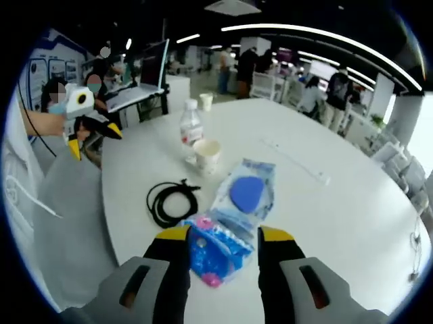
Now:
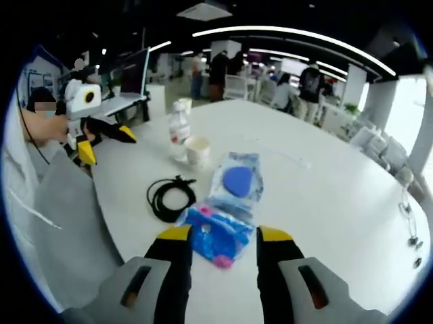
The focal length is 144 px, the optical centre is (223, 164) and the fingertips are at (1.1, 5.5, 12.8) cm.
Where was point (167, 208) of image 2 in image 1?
[167, 215]
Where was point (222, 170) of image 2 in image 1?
[232, 179]
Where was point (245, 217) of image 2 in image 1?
[245, 236]
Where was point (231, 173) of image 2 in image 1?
[240, 184]
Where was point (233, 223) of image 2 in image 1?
[231, 242]
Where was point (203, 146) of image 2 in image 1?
[212, 152]
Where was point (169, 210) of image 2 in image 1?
[168, 217]
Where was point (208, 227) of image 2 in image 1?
[203, 242]
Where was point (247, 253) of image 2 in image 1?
[240, 275]
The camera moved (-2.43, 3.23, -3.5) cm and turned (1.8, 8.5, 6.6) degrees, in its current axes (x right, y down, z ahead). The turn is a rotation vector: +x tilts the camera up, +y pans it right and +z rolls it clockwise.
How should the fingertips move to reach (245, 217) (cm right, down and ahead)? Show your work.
In image 1: (245, 236)
Lens distortion: too large to triangulate
Estimated depth ≈ 28.4 cm
Right of the camera ≈ 4.7 cm
Down from the camera ≈ 11.0 cm
Offset = (right, down, depth) − fingertips = (4.7, 11.0, 28.4) − (1.1, 5.5, 12.8) = (3.6, 5.5, 15.6) cm
Between the fingers? no
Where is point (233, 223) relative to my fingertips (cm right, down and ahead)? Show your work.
In image 1: (231, 242)
Lens distortion: too large to triangulate
Estimated depth ≈ 27.1 cm
Right of the camera ≈ 2.0 cm
Down from the camera ≈ 11.9 cm
Offset = (right, down, depth) − fingertips = (2.0, 11.9, 27.1) − (1.1, 5.5, 12.8) = (0.9, 6.4, 14.3) cm
Between the fingers? no
